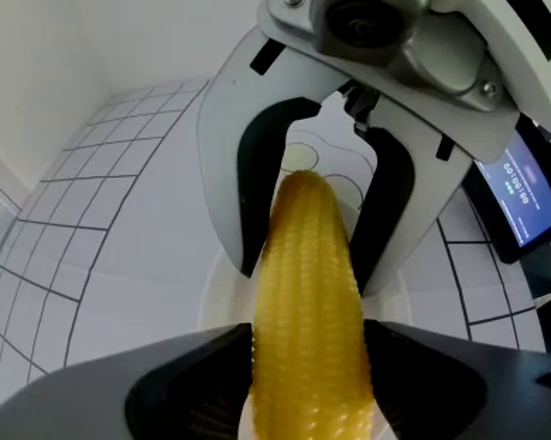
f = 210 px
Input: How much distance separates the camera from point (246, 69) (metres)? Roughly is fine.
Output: 0.08m
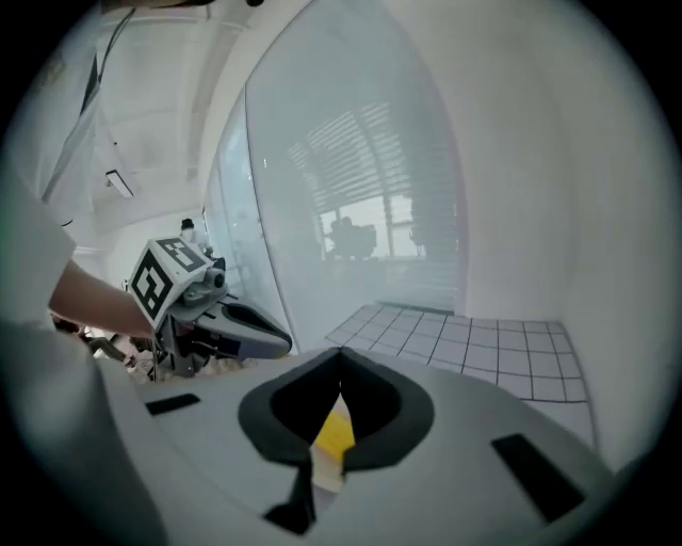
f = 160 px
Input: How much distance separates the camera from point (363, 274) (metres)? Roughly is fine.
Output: 0.57m
